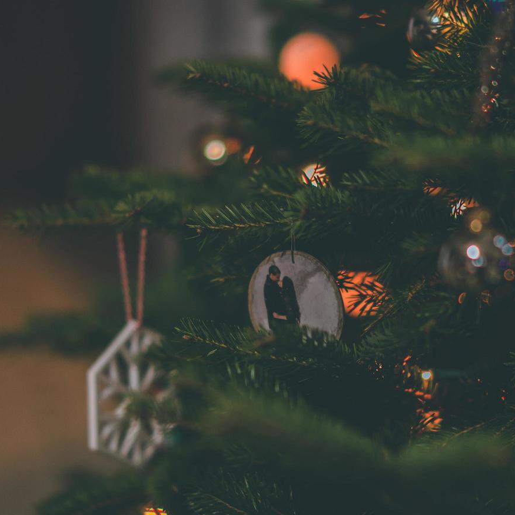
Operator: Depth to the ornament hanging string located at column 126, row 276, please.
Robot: 48.8 centimetres
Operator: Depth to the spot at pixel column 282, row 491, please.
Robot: 35.8 centimetres
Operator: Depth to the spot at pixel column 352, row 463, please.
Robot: 27.2 centimetres
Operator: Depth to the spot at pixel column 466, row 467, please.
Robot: 27.1 centimetres
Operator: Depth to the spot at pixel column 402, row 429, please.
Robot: 36.5 centimetres
